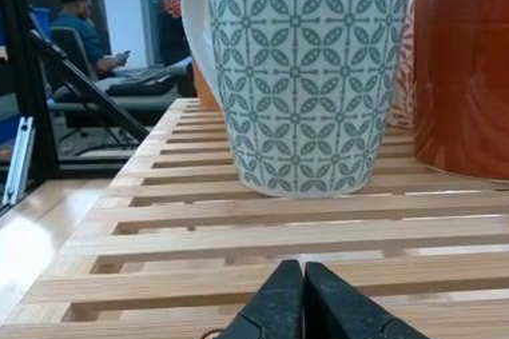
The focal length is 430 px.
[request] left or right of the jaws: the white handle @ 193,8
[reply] left
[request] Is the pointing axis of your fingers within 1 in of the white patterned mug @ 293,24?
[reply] nope
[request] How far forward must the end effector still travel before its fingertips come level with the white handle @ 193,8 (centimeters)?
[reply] about 12.2 cm
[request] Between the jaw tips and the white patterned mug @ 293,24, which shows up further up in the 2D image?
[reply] the white patterned mug @ 293,24
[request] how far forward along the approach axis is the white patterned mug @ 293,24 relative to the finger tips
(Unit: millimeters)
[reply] about 69 mm
